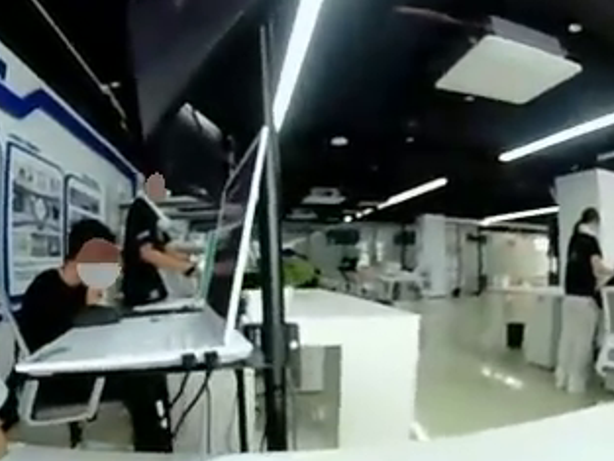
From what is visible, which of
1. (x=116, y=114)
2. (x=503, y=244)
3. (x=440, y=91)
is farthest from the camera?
(x=503, y=244)

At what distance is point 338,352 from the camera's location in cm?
186.5

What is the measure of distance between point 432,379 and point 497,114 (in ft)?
9.169

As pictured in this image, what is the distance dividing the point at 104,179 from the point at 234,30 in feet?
14.816

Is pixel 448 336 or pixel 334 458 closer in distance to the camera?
pixel 334 458

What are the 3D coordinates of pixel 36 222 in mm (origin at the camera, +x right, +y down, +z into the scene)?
(-2033, -138, 2681)

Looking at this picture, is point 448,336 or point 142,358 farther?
point 448,336

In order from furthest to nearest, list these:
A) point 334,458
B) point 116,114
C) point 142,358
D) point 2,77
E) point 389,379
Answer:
point 116,114
point 2,77
point 389,379
point 334,458
point 142,358

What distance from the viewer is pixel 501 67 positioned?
2.770 meters

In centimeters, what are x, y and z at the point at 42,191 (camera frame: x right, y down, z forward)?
(-206.3, -39.5, 280.9)

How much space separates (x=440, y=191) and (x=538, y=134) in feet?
4.871

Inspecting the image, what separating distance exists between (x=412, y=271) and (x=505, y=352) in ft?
4.917

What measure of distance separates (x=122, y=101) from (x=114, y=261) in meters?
3.210

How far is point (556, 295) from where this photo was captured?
3.486 m

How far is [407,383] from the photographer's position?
6.136 feet

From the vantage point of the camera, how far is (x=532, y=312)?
12.538 feet

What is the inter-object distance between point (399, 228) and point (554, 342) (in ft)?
7.555

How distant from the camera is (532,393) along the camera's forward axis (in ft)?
9.664

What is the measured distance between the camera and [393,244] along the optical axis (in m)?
5.023

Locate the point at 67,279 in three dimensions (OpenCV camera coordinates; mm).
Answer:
(-997, 178, 1524)

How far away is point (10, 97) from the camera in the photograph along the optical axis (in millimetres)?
2267

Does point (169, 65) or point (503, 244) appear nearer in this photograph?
point (169, 65)

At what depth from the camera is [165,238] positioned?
2.417m
